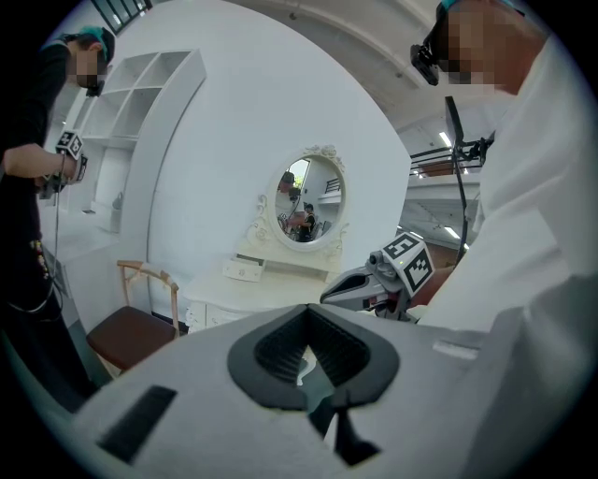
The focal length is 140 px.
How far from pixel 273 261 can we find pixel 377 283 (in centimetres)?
71.8

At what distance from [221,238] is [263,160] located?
22.80 inches

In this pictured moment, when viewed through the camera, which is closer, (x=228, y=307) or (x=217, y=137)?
(x=228, y=307)

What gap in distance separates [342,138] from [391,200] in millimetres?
759

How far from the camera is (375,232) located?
4.061 ft

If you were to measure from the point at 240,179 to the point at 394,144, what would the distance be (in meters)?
1.491

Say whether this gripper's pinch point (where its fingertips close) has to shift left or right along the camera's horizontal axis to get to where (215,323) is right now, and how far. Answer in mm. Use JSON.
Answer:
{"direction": "left", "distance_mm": 338}

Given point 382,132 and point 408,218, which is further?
point 408,218

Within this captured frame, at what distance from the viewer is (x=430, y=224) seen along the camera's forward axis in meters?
4.276

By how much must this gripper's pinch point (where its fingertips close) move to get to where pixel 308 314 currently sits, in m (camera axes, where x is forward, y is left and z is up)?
(-0.007, 0.003, -0.007)

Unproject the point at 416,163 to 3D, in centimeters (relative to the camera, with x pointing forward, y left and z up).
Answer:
(347.0, -365.9, 242.9)

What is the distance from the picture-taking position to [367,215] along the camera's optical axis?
3.835 feet

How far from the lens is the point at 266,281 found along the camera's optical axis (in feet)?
2.360

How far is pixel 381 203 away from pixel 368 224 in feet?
0.834

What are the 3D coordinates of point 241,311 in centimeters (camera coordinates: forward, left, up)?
(45.4, 21.8, -26.1)

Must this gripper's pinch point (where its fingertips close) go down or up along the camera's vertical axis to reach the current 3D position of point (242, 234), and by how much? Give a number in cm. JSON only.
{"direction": "up", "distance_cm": 8.3}

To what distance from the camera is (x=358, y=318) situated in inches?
3.38

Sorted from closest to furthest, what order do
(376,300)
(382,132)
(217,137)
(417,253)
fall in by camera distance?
(417,253)
(376,300)
(217,137)
(382,132)

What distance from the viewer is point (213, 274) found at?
58.4 cm

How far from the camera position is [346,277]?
252 millimetres

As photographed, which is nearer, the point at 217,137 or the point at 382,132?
the point at 217,137

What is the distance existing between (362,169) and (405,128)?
485.3 cm

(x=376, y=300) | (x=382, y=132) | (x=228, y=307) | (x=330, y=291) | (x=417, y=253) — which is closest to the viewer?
(x=417, y=253)

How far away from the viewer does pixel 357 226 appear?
3.781ft

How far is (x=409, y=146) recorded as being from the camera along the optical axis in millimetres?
3411

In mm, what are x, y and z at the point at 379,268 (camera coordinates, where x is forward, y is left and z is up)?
(226, -136, -51)

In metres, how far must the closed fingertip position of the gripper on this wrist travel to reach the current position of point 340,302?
0.132
